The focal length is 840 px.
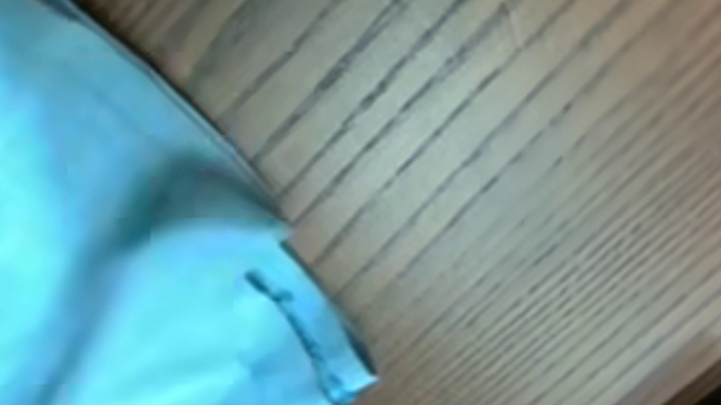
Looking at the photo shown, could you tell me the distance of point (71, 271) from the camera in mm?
190

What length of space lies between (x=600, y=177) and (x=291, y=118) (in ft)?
0.270

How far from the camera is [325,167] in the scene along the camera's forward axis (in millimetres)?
193

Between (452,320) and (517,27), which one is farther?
(452,320)

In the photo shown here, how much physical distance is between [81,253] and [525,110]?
0.353 feet

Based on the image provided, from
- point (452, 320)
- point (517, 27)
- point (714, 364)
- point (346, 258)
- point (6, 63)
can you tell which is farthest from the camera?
point (714, 364)

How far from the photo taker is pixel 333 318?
0.217 meters

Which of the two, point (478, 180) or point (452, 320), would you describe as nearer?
point (478, 180)

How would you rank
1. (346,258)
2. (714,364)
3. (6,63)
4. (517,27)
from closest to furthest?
(6,63), (517,27), (346,258), (714,364)

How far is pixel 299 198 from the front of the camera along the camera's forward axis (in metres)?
0.196

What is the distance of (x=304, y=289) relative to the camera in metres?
0.210

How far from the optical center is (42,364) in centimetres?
20.2

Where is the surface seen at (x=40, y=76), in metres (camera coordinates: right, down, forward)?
(-0.064, -0.025, 0.164)

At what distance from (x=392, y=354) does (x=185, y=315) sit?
58 mm

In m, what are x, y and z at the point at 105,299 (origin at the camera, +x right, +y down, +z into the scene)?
(-0.061, 0.023, 0.196)

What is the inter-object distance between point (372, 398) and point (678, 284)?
3.63 inches

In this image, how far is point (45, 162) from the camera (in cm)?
17.4

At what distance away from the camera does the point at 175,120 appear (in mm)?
177

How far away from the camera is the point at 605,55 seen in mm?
197

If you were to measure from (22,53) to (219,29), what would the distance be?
39 mm

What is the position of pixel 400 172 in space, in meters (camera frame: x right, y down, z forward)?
(0.009, -0.007, 0.200)

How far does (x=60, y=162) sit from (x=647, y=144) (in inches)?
5.52

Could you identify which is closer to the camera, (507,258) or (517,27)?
(517,27)
